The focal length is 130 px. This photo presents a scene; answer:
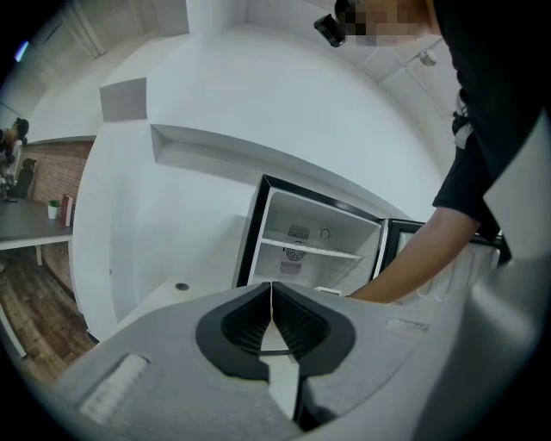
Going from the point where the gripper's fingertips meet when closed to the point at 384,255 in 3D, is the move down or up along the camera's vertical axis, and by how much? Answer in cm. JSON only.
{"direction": "down", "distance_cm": 5.5}

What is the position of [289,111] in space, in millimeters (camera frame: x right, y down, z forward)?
(78, -558, 557)

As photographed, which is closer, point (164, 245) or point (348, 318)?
point (348, 318)

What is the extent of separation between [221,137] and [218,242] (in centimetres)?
50.7

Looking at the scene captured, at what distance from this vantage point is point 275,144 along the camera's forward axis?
1.779 feet

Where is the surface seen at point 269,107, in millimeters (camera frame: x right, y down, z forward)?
(-24, -562, 532)

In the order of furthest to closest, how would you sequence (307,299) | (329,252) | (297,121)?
(297,121), (329,252), (307,299)

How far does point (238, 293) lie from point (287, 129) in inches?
26.93

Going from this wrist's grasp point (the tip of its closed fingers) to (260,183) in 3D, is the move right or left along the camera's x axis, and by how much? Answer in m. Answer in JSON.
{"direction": "left", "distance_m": 0.038}

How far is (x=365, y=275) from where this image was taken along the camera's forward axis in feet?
1.17

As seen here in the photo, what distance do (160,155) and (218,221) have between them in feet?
1.70

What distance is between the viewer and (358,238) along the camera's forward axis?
0.42 metres

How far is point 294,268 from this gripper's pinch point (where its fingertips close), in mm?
431

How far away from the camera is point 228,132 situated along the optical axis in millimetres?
491

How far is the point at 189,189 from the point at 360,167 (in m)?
0.97

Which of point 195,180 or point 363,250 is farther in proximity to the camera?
point 195,180

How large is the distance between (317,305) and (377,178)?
0.97 metres

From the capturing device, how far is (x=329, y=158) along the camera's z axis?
24.04 inches

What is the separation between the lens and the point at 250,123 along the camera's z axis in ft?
1.68

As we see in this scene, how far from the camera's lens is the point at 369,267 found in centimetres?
35.0

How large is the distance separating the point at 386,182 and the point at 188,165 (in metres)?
1.26

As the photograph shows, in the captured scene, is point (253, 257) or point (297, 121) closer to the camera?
point (253, 257)

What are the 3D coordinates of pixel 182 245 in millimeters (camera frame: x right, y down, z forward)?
(-477, 134, 580)

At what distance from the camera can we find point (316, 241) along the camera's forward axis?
20.78 inches

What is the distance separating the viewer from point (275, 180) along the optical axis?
0.27 metres

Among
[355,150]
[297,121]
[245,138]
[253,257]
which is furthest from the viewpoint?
[355,150]

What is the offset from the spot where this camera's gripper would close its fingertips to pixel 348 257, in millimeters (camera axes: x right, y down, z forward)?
(226, 68, 263)
